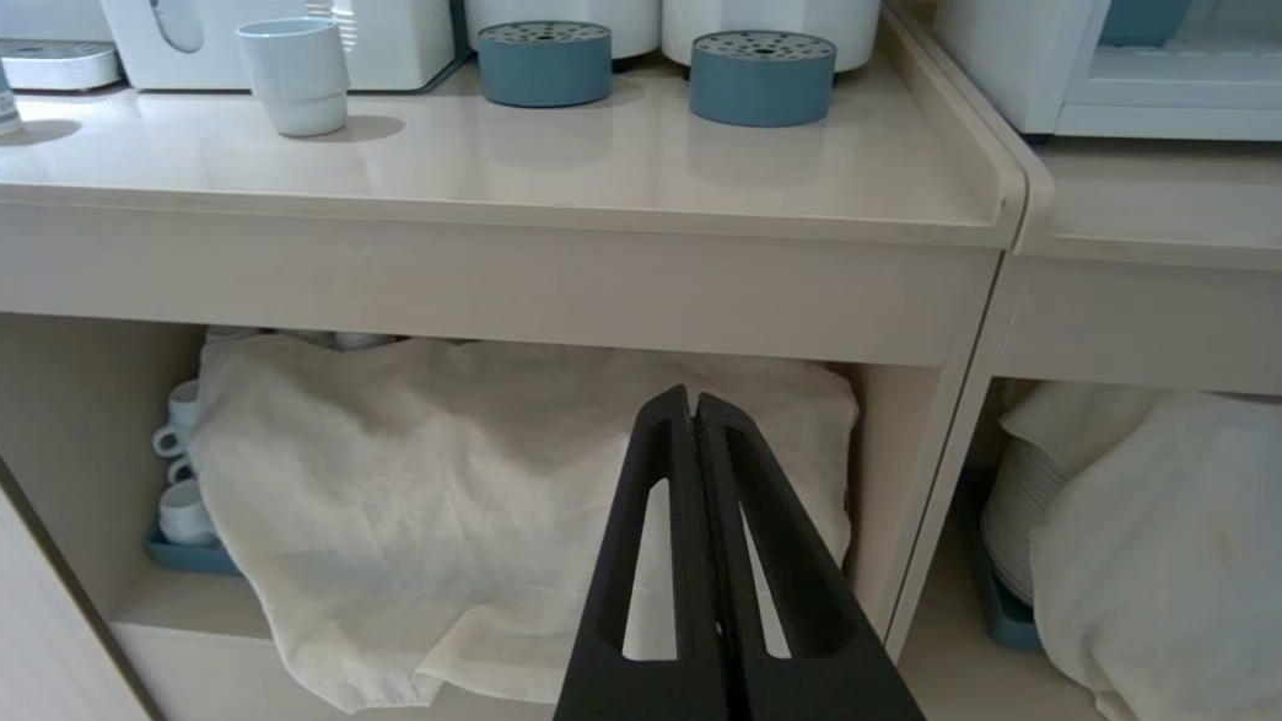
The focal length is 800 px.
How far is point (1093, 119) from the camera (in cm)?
57.8
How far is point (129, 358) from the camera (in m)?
0.891
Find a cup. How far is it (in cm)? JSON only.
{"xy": [292, 47], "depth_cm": 59.3}
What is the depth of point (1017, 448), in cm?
84.4
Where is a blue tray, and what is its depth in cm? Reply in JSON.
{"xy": [1007, 612], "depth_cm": 85.0}
